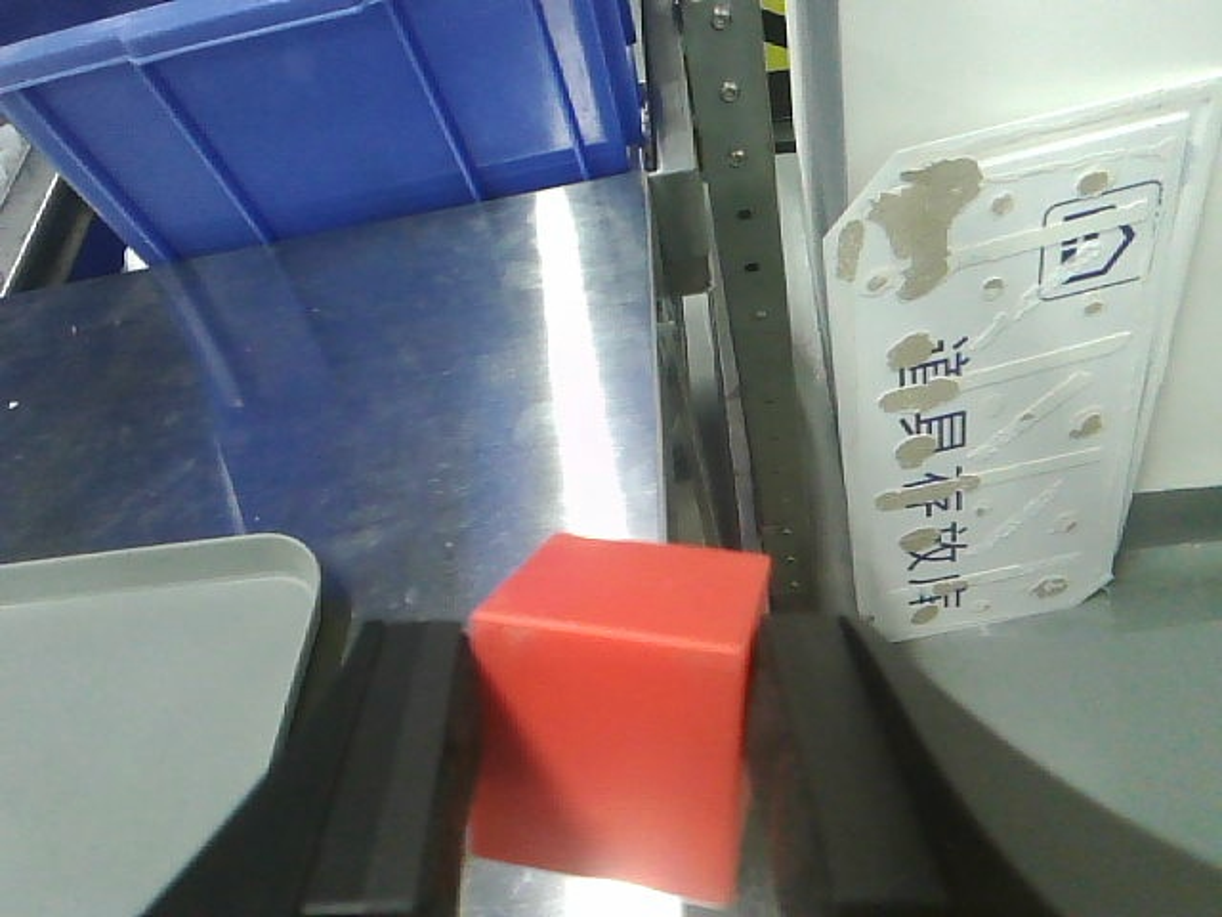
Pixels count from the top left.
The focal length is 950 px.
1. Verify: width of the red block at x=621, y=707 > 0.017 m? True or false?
true
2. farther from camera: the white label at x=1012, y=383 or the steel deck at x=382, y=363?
My answer is the white label.
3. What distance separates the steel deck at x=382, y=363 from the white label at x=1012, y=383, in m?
Best guess: 0.647 m.
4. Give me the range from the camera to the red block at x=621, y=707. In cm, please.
Estimated at 11.1 cm.
